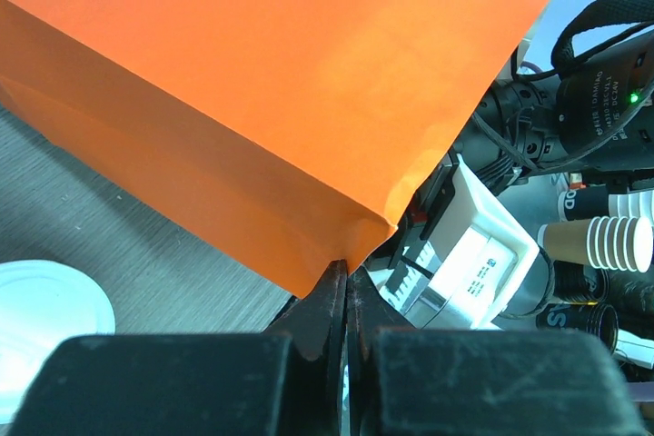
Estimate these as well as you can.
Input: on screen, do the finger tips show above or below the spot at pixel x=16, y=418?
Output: above
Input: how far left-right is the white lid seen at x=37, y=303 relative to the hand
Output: 18.9 cm left
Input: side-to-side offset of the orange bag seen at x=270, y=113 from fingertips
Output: 2.3 cm left
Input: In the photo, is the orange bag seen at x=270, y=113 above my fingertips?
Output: yes
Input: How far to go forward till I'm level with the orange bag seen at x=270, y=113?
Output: 2.3 cm
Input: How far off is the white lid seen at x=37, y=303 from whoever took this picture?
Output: 23.7 cm
